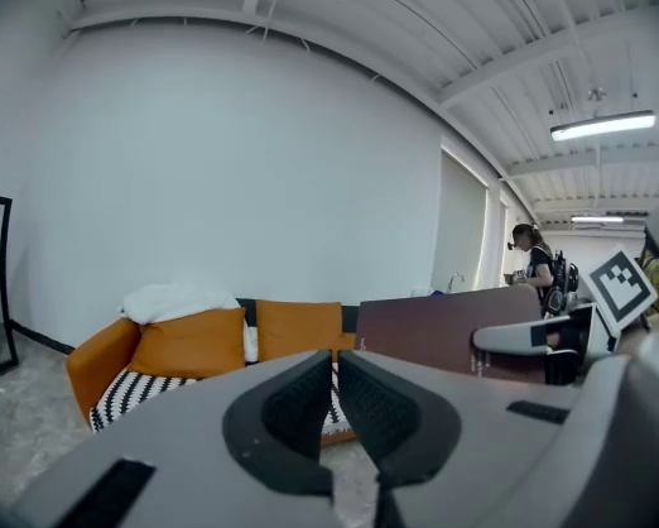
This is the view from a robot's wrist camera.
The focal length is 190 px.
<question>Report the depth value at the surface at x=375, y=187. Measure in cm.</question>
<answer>138.3 cm.</answer>
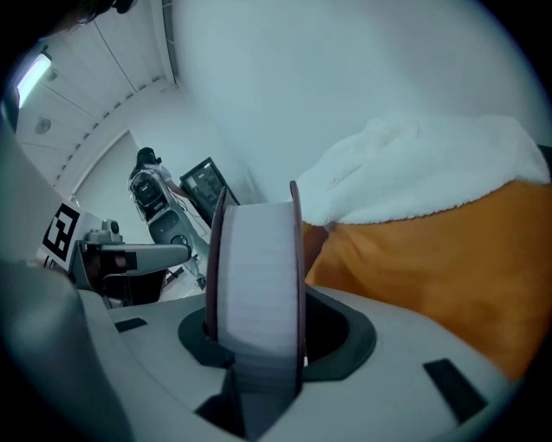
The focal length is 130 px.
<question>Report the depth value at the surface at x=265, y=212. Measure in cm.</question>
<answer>8.8 cm.</answer>
